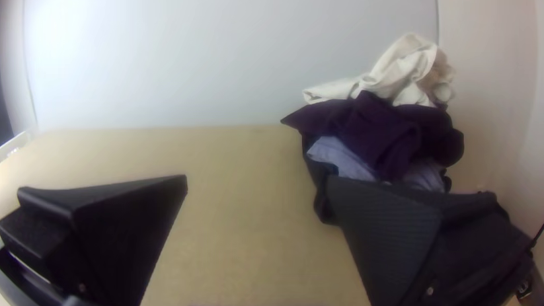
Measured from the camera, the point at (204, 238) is 0.250 m away.
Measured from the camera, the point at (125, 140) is 0.505 m away.
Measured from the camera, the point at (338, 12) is 0.520 m away.
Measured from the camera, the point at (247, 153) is 0.435 m away.
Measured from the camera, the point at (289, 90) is 0.628 m away.
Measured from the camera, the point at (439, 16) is 0.491 m away.
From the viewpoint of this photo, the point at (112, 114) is 0.681 m away.
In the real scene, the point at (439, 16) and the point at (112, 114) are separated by 1.209 m, point to point.
